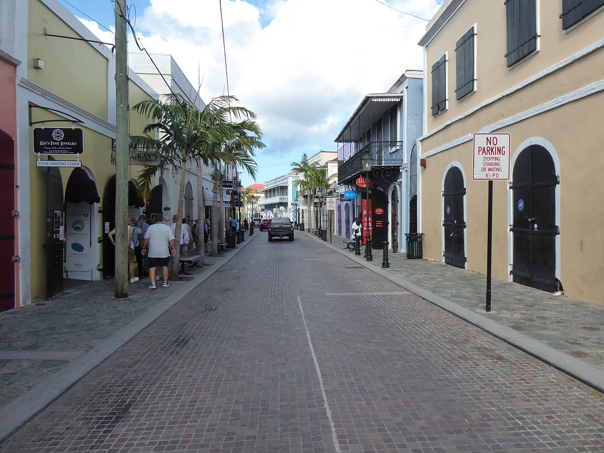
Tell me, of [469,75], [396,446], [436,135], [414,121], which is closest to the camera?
[396,446]

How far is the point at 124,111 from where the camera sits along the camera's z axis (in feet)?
31.6

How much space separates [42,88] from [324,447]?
920cm

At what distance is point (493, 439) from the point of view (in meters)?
3.53

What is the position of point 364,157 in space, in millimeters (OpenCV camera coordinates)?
(2383, -2654, 17531)

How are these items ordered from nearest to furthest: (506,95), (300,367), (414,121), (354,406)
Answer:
(354,406) < (300,367) < (506,95) < (414,121)

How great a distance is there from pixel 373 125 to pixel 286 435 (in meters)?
24.1

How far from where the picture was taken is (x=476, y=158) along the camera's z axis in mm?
7816

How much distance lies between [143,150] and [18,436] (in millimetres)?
11241

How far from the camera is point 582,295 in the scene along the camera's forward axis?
28.2 feet

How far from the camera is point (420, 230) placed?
1845 cm

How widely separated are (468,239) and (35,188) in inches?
446

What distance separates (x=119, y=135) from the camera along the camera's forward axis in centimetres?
949

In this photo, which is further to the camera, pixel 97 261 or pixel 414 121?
pixel 414 121

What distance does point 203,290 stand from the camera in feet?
36.7

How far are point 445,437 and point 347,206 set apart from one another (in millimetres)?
34216

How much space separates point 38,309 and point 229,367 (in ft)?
16.8

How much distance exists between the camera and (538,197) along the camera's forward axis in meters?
10.0

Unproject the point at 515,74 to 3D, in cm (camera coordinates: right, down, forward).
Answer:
(510, -363, 1095)

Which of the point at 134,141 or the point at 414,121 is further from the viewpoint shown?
the point at 414,121

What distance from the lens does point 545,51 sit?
9.68 meters

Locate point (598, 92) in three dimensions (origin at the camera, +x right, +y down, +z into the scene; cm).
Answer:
(524, -236, 809)

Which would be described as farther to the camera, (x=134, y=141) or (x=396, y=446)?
(x=134, y=141)
